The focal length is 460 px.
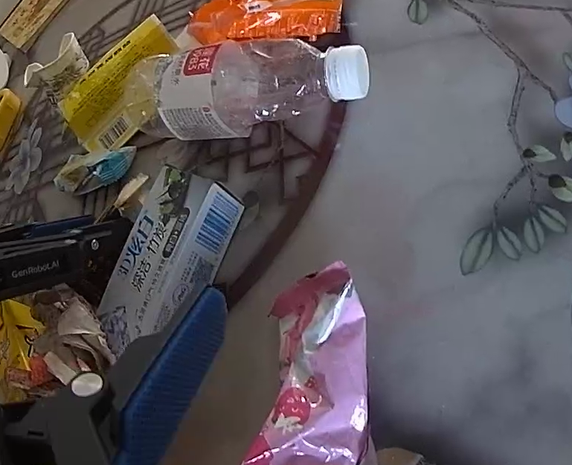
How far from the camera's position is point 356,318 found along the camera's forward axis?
7.97 inches

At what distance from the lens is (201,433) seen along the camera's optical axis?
0.817 feet

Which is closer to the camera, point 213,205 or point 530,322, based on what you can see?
point 530,322

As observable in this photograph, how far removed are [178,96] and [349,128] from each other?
112mm

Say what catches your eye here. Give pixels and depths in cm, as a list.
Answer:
- pink wrapper (300,438): 18.2 cm

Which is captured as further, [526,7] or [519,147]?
[526,7]

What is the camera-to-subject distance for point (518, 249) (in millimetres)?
208

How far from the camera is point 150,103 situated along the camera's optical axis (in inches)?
11.72

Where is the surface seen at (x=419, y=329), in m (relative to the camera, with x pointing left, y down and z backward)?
(-0.064, 0.050, -0.217)

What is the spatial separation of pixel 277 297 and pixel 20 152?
0.385 meters

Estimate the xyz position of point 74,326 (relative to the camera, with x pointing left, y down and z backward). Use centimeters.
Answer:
(11.2, 5.1, -21.8)

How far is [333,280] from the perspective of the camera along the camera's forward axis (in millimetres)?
203

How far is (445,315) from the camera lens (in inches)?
8.42

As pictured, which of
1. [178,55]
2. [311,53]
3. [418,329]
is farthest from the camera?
[178,55]

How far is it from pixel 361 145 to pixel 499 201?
90 millimetres

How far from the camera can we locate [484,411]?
189 mm

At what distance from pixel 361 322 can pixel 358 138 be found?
12.1cm

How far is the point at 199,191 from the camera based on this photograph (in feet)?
0.849
